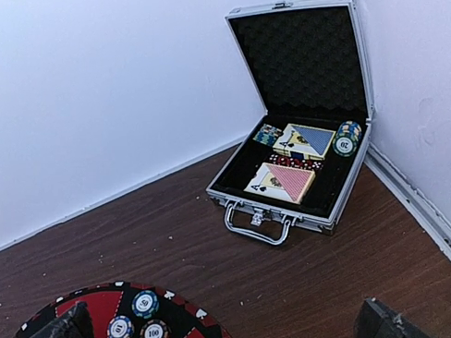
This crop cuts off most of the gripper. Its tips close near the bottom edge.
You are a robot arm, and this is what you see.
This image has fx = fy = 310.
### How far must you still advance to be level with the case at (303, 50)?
Approx. 41.8 centimeters

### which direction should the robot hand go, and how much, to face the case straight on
12.1 centimeters to the right and 5.7 centimeters up

